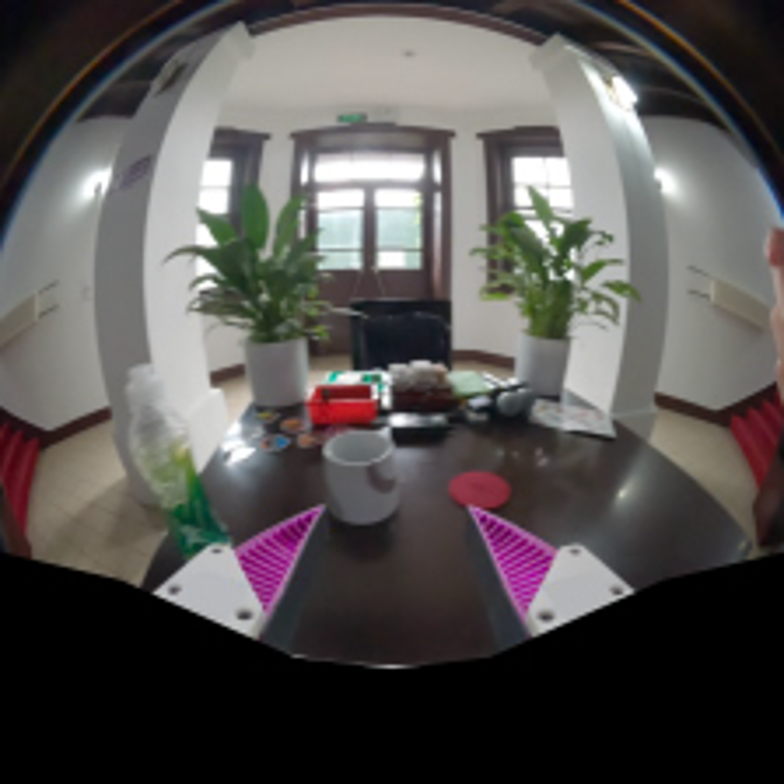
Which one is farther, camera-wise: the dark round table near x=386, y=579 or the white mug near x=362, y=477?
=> the white mug
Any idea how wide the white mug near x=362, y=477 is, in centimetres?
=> 8.3 cm
